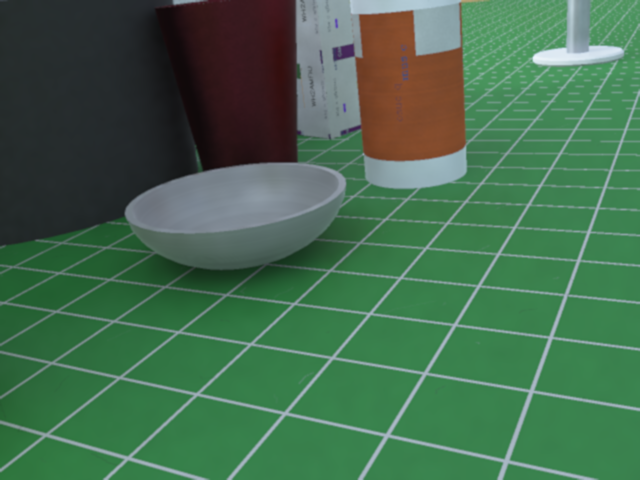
What's the camera's distance to the bowl at column 238, row 207? I need it in cm. Use a full sentence.

The range from the camera to the bowl at column 238, row 207 is 33.6 cm.

Check whether point column 424, row 281 lies at a greater depth than the cup at column 236, row 78. Write 1 for yes and 0 for no.

0

How far apart, point to point, are the bowl at column 238, row 207 and the cup at column 236, row 78? I need it in cm. Use a full sentence.

The bowl at column 238, row 207 and the cup at column 236, row 78 are 7.0 cm apart.

quick q: point column 506, row 391 under 9.5 cm from the cam? Write 1 for yes and 0 for no.

0

What is the depth value of point column 276, row 225? I need it in cm. Use a full sentence.

In this image, the depth of point column 276, row 225 is roughly 25.8 cm.

So how far is point column 145, row 206 from point column 561, row 330? I need it in cm. Use a full sentence.

The actual distance between point column 145, row 206 and point column 561, row 330 is close to 18.5 cm.

If I'm looking through this camera, how far away is point column 145, row 206? I need it in cm. Use a full sentence.

Point column 145, row 206 sits 30.8 cm from the camera.

In terms of distance from the camera, by what margin does point column 346, row 47 exceed point column 561, row 330? I need it in cm. Use a full sentence.

The depth gap between point column 561, row 330 and the farther point column 346, row 47 is 27.1 cm.

